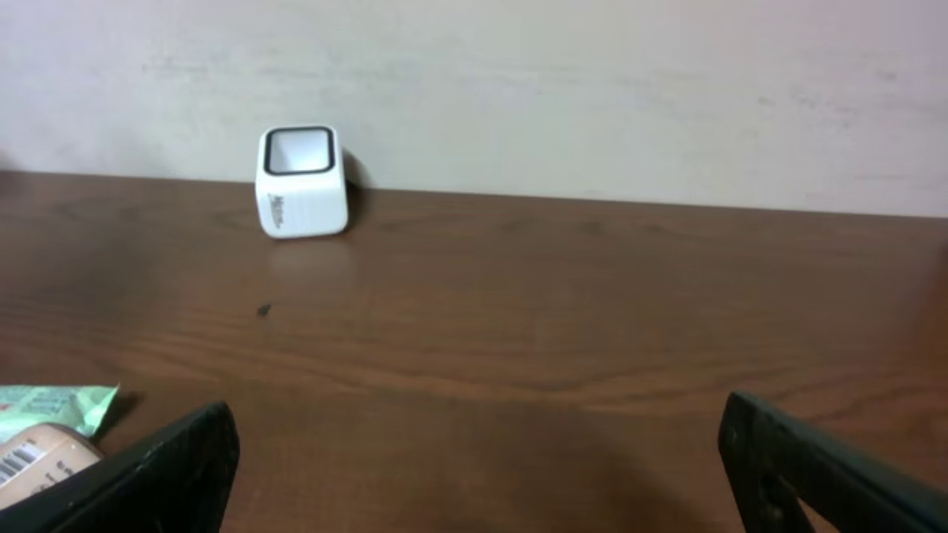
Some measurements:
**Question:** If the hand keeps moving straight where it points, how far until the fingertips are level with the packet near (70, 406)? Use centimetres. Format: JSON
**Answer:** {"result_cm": 14.2}

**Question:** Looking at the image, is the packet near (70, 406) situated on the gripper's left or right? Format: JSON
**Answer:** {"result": "left"}

